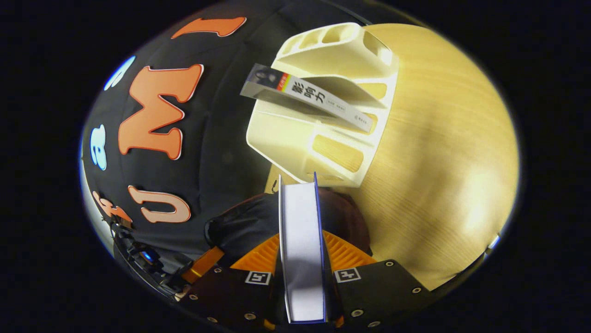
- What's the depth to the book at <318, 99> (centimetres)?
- roughly 18.5 centimetres
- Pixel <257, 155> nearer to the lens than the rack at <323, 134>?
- no
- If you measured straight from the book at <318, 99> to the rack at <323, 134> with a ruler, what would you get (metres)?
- roughly 0.185 metres
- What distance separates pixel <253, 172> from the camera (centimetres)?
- roughly 61.8 centimetres
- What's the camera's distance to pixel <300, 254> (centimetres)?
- roughly 9.8 centimetres
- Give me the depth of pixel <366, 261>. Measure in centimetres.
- roughly 7.4 centimetres
